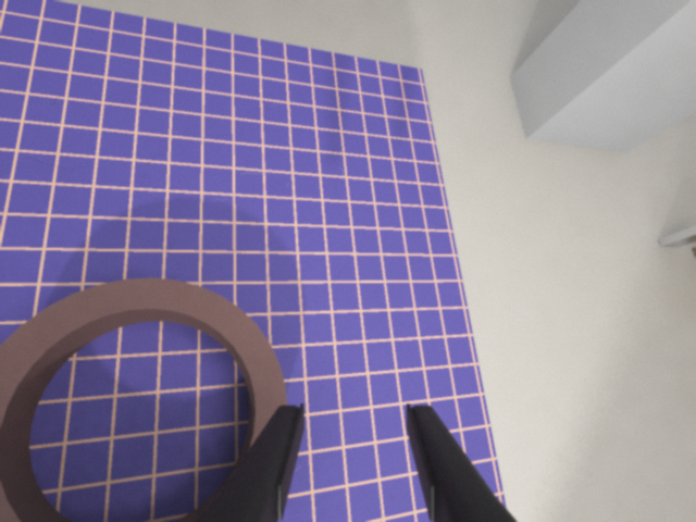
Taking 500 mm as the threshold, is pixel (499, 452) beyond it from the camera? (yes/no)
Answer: yes
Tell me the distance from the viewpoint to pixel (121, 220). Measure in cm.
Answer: It's 17.6 cm away.
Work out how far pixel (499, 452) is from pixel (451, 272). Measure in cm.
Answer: Roughly 109.5 cm in a straight line.
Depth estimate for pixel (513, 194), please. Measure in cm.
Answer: Depth: 145.4 cm.
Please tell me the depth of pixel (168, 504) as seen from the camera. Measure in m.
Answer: Estimated at 0.148 m.
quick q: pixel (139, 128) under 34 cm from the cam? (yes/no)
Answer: yes
